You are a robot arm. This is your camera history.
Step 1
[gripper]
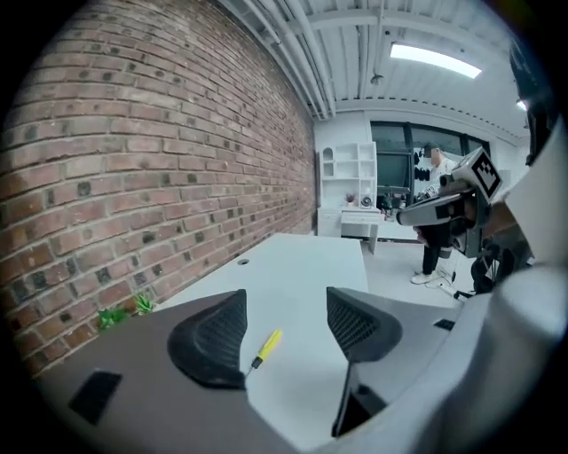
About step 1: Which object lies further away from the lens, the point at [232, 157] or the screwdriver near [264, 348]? The point at [232, 157]
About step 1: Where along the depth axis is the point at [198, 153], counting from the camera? Approximately 17.0 in
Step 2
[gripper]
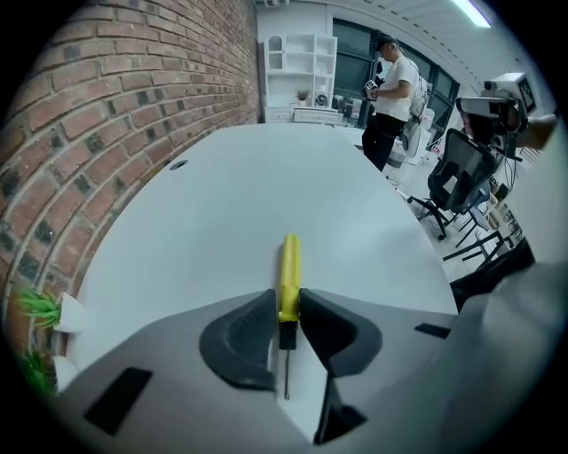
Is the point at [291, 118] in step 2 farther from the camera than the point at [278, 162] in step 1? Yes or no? Yes
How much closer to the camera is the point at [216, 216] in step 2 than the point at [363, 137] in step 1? 71.8 in
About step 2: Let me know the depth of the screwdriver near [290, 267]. Approximately 4.8 in
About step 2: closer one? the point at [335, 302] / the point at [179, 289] The point at [335, 302]
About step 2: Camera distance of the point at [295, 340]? Approximately 3.9 in
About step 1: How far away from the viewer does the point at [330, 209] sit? Approximately 80.2 in
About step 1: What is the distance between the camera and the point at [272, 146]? Approximately 37.0 in
